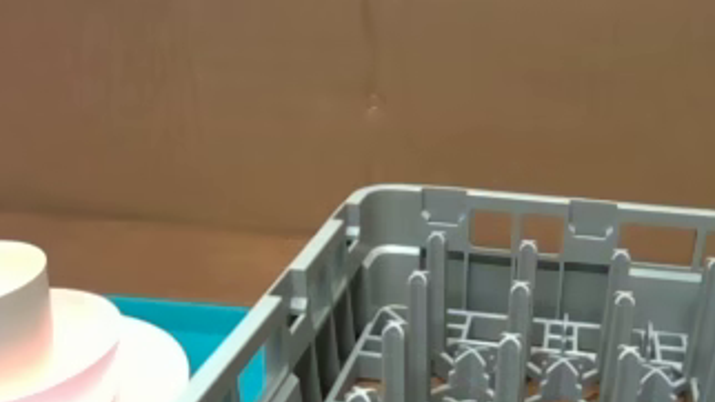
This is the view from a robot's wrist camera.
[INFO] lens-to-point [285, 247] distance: 64 cm
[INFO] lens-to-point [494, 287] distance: 47 cm
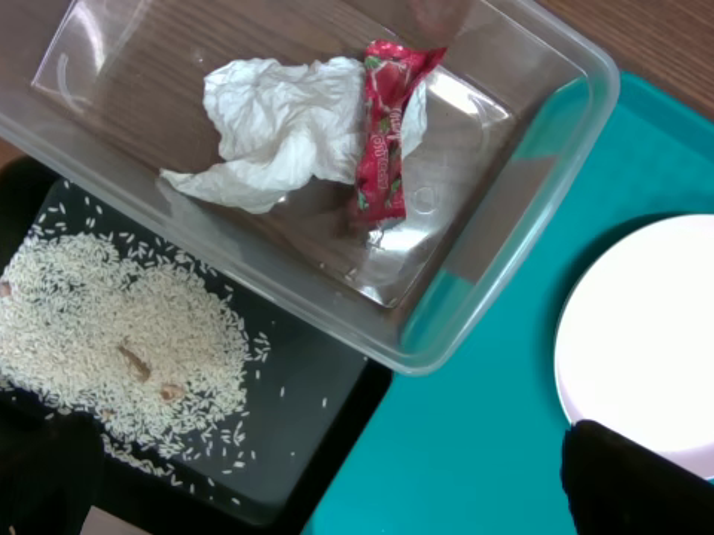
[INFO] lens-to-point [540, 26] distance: 23 cm
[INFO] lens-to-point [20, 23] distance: 28 cm
